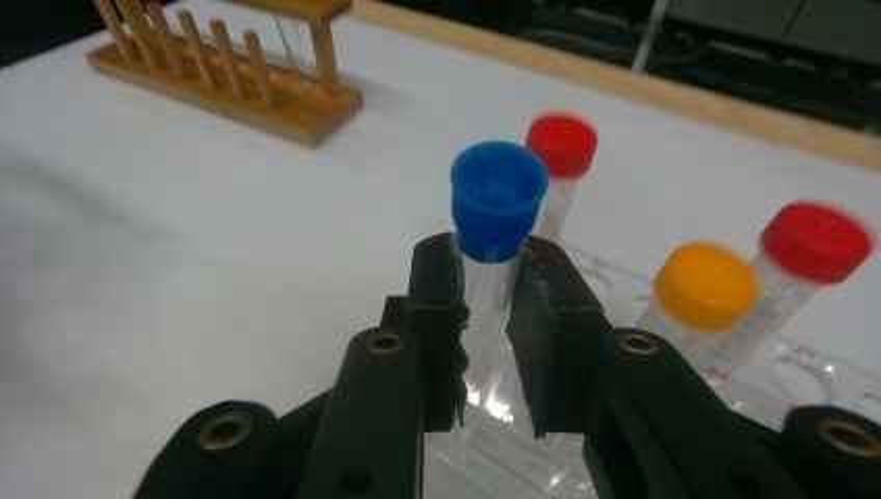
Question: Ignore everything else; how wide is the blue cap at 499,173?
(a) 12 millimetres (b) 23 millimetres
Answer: (a) 12 millimetres

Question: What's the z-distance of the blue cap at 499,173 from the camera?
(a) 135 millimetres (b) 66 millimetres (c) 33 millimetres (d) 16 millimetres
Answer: (b) 66 millimetres

